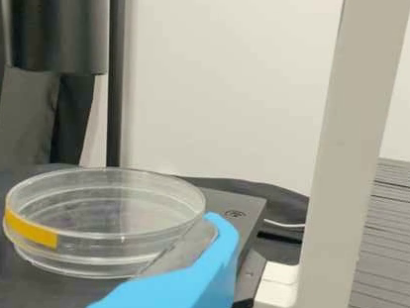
Operator: Could you estimate how far the spot at (145, 64) is from the camera? Use a full sentence.
Robot: The spot at (145, 64) lies at roughly 85.9 cm from the camera.
Operator: Camera-to-spot at (44, 122) range? Use a full sentence.
Robot: From the viewpoint of this photo, the spot at (44, 122) is 89.2 cm away.
Operator: Where along the depth axis is the spot at (6, 125), counting from the camera? Use a full sentence.
Robot: The spot at (6, 125) sits 85.0 cm from the camera.
Operator: How far off is the spot at (119, 93) from whoever took this picture? Use a full sentence.
Robot: The distance from the camera to the spot at (119, 93) is 87.4 cm.
Operator: How far away from the viewer does the spot at (18, 138) sit? Use a full sentence.
Robot: From the viewpoint of this photo, the spot at (18, 138) is 86.8 cm away.
Operator: Is the spot at (244, 19) located more distant from the camera compared to the spot at (323, 247)? Answer yes or no.
Robot: Yes
